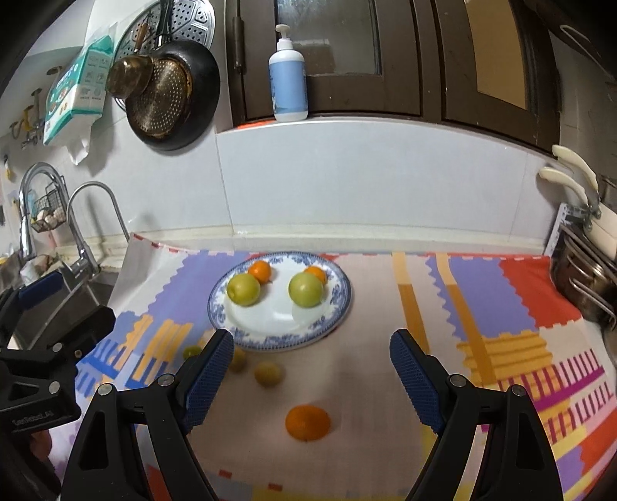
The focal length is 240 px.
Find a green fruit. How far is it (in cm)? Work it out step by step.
Position in the image: (305, 289)
Edge pixels: (288, 285), (322, 294)
Size in the image = √((322 - 288)² + (294 - 285)²) = 35 px
Actual size ≈ 4.8 cm
Distance = focal length · actual size / size in the image = 240 · 4.8 / 35 = 32.9 cm
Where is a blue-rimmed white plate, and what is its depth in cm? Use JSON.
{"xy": [275, 324], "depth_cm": 31.2}
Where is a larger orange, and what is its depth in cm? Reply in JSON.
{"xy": [307, 423], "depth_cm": 17.0}
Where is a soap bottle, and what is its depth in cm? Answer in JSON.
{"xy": [288, 75], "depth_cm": 28.6}
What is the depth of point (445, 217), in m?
0.385
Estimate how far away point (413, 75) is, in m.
0.298
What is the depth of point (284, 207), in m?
0.419
